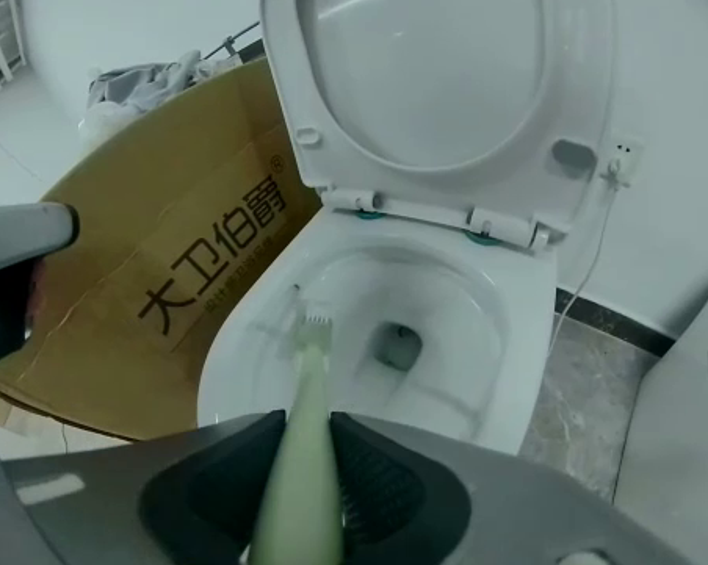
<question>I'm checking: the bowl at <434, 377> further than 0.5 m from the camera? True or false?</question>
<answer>False.</answer>
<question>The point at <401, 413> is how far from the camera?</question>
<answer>Its depth is about 32.5 cm.</answer>
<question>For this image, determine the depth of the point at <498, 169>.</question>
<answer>It's 21.9 cm away.</answer>
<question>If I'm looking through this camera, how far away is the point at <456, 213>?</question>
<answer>Depth: 29.2 cm.</answer>
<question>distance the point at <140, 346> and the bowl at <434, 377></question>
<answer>46.1 cm or so.</answer>
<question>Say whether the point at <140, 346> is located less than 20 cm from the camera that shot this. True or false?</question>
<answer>False.</answer>
